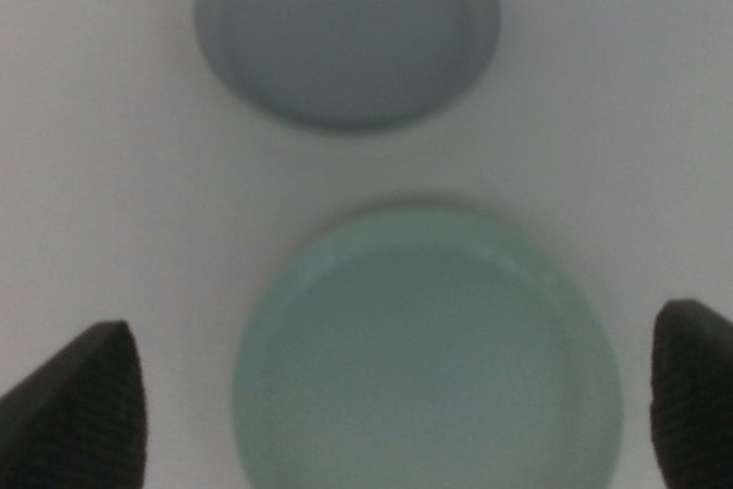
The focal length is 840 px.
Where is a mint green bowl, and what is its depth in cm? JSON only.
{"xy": [428, 378], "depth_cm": 42.1}
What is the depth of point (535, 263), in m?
0.450
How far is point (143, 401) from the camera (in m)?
0.117
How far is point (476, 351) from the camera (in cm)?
42.8
